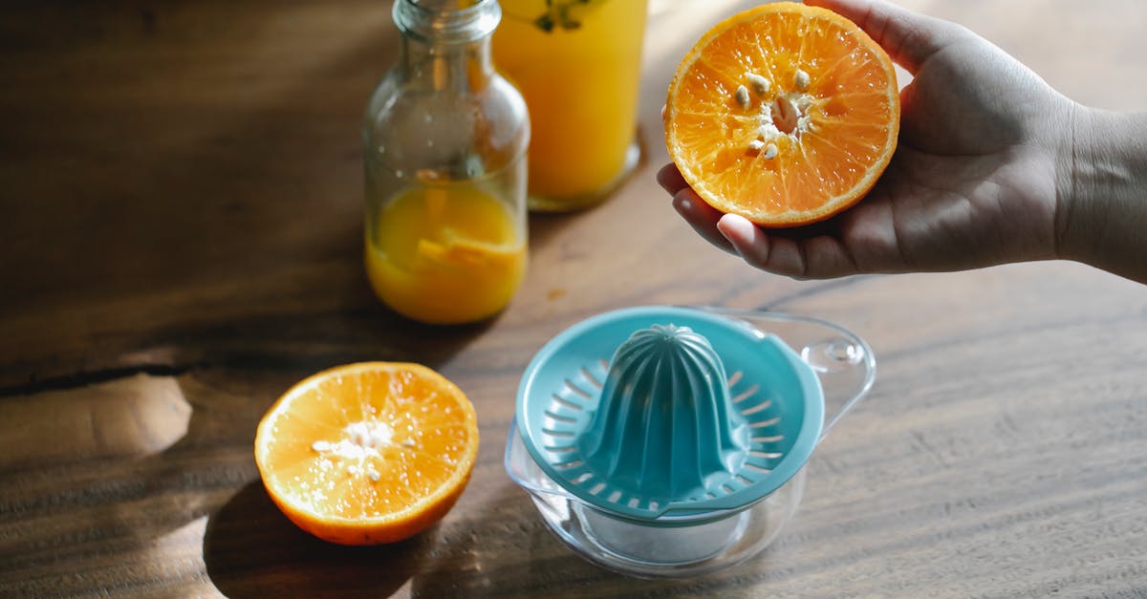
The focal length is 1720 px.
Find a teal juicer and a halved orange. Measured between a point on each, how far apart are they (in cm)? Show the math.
Teal juicer: at (678, 431), depth ~ 59.6 cm
Halved orange: at (367, 451), depth ~ 60.1 cm
Gap in the image plane ~ 10.8 cm
Depth gap = 60.1 - 59.6 = 0.5 cm
Straight-line distance = sqrt(gap in the image plane**2 + depth gap**2) = sqrt(10.8**2 + 0.5**2) = 10.8 cm
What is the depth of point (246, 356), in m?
0.666
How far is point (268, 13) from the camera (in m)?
0.848
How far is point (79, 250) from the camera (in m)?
0.706
